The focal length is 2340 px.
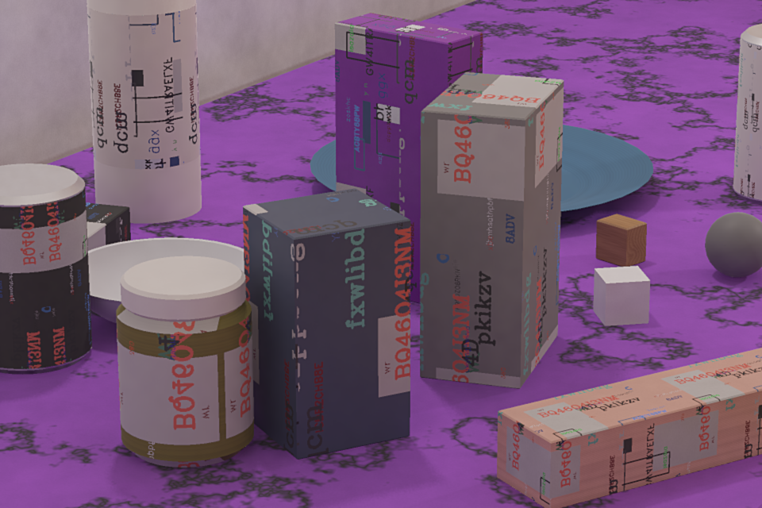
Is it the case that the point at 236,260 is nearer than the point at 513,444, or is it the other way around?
the point at 513,444

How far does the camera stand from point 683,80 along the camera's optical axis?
202.7cm

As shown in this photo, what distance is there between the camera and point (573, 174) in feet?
5.737

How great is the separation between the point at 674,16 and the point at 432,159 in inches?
38.61

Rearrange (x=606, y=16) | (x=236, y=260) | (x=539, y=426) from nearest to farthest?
(x=539, y=426) < (x=236, y=260) < (x=606, y=16)

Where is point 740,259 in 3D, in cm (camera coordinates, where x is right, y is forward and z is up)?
(23.3, 151.9, -0.4)

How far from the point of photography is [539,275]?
1375 mm

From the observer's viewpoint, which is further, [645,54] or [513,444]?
[645,54]

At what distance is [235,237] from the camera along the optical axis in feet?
5.318

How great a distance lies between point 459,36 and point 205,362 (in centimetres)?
31.9

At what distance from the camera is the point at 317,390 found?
1254 millimetres

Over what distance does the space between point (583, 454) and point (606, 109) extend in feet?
2.537

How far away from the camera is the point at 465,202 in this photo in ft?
4.365

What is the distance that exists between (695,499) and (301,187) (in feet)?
1.939

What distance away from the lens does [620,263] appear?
1.560 m

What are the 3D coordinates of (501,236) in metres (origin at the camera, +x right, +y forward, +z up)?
(0.068, 1.330, 0.010)

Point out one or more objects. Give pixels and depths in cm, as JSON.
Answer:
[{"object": "ball", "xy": [735, 244], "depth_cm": 151.7}, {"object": "box", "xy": [490, 228], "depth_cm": 133.1}]

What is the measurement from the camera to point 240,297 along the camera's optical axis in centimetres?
124.1
